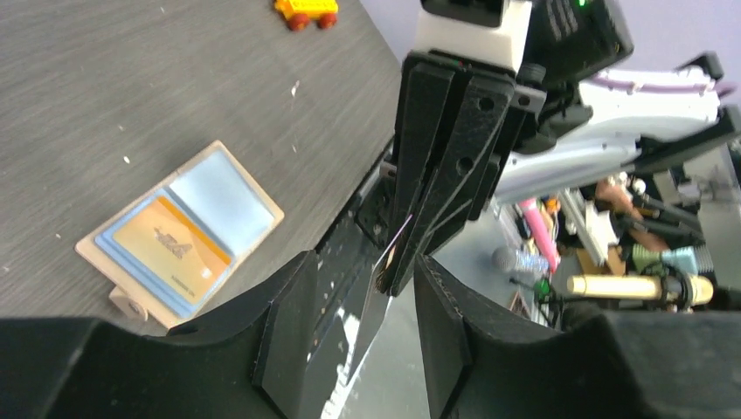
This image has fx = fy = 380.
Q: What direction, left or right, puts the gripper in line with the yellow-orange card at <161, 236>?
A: It's left for the yellow-orange card at <161, 236>.
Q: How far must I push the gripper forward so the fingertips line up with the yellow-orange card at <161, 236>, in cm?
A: About 10.4 cm, forward only.
